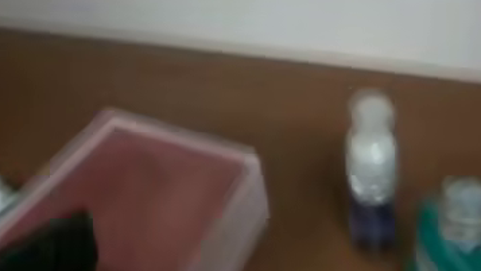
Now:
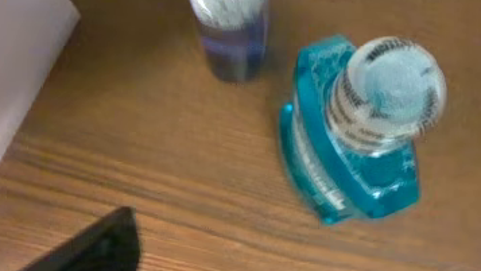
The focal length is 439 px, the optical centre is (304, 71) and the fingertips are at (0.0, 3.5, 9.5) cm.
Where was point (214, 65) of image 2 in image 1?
[359, 246]
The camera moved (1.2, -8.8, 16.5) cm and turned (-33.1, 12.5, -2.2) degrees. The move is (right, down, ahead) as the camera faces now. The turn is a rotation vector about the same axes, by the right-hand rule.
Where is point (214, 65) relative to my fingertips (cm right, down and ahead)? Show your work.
In image 1: (359, 246)
Lens distortion: small
Corrected for the turn = (359, 246) rotated by (33.1, -12.5, 2.2) degrees = (258, -18)
Shift in y = -18 - 65 = -83 px
Pixels from centre = -18 - 71 = -89 px
Depth = (focal length * move down - pixels from centre * move ahead) / shift = (439 * (-8.8) - (-89) * 16.5) / (-83) = (-3863.2 - (-1468.5)) / (-83) = -2394.7 / (-83) = 28.9 cm
Right of the camera = (x - centre x) * depth / focal length = (214 - 304) * 28.9 / 439 = -5.9 cm
Down from the camera = (y - centre y) * depth / focal length = (65 - 71) * 28.9 / 439 = -0.4 cm
Offset = (right, down, depth) - fingertips = (-5.9, -0.4, 28.9) - (0.0, 3.5, 9.5) = (-5.9, -3.9, 19.4) cm
Is that point where the fingertips would close? no
